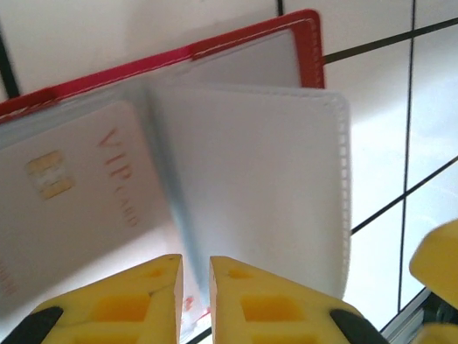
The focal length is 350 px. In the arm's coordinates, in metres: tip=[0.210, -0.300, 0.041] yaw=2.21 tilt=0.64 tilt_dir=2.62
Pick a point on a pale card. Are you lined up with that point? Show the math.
Pale card: pixel (45, 206)
Where the gripper would land if it went straight down: (153, 235)
Gap right in the picture ≈ -0.032 m
Gap up in the picture ≈ 0.017 m
Picture right, in the arm's axes = (cos(yaw), sin(yaw)) = (cos(2.21), sin(2.21)) = (-0.597, 0.803)
Picture up, in the arm's axes = (-sin(yaw), cos(yaw)) = (-0.803, -0.597)
Move = gap right × picture right + gap up × picture up = -0.032 × (-0.597, 0.803) + 0.017 × (-0.803, -0.597) = (0.005, -0.036) m
New position = tip + move = (0.210, -0.300) + (0.005, -0.036) = (0.215, -0.336) m
Distance to move = √(0.005² + (-0.036)²) = 0.036 m
Lined up (within 0.02 m)? 0.036 ≥ 0.02, so no
